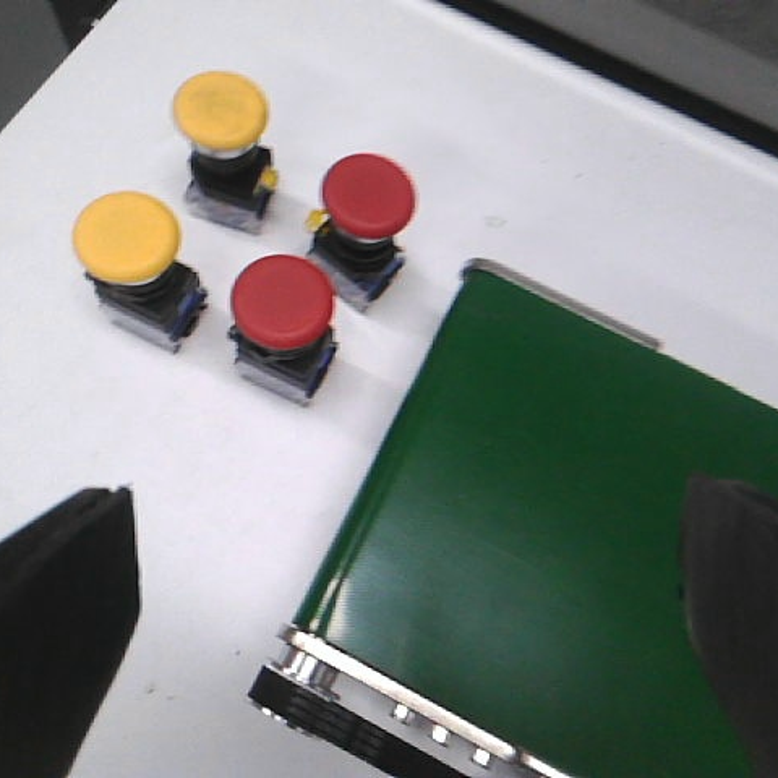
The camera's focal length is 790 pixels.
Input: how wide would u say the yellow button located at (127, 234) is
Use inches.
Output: 1.5 in
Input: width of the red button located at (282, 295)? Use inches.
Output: 1.5 in
